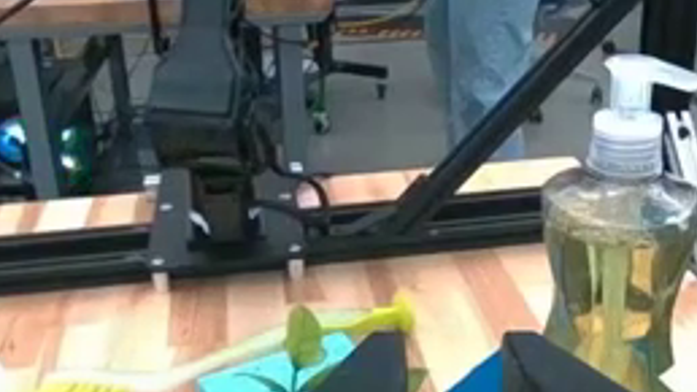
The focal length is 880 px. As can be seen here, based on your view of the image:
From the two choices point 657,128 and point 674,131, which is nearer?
point 657,128

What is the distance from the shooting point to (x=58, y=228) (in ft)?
2.569

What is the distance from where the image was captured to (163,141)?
66.6cm

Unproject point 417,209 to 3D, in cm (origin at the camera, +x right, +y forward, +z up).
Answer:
(5.7, 72.0, -1.2)

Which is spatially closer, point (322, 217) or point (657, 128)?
point (657, 128)

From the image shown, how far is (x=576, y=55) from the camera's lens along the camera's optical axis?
2.223 ft

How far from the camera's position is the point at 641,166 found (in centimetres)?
33.6

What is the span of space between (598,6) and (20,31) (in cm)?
148.5

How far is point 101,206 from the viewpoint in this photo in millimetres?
830

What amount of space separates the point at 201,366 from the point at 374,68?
327.6 cm

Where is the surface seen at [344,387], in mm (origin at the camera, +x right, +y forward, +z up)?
(0, 87, -19)

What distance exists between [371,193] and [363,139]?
2.518 meters

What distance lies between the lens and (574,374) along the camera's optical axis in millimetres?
90

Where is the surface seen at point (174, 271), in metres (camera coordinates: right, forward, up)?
(-0.136, 0.689, -0.060)

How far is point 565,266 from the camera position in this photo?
0.357m

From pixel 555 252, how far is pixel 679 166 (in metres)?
0.376

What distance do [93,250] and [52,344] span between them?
0.405 ft

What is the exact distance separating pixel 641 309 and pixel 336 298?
33.5 centimetres

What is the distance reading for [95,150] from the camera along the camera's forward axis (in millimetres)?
2730

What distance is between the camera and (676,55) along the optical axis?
0.682m
